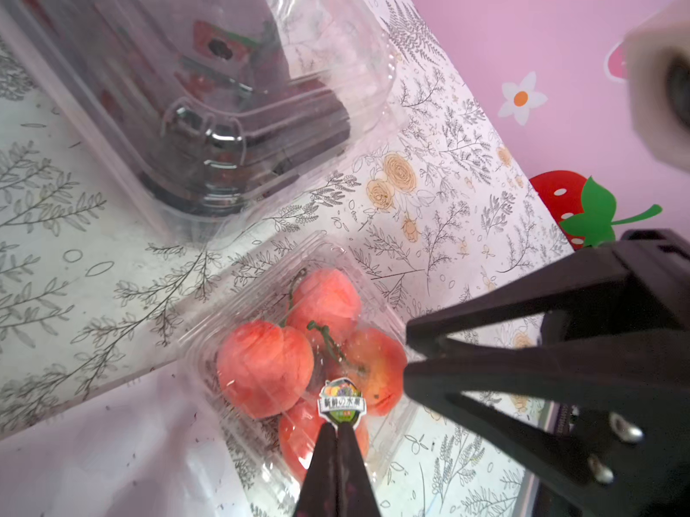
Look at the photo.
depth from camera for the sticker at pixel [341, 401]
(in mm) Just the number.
111
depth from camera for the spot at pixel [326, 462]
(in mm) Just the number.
72
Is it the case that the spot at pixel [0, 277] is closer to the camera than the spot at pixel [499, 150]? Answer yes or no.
Yes
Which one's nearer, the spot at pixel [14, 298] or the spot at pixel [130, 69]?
spot at pixel [130, 69]
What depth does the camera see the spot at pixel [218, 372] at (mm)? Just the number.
123
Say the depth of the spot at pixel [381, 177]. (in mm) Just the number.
253
